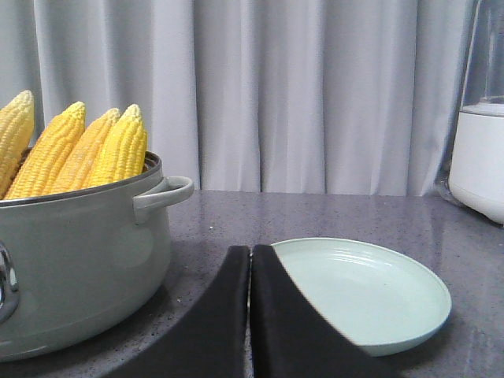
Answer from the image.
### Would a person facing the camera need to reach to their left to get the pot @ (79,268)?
no

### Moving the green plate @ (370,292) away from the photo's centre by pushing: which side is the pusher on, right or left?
left

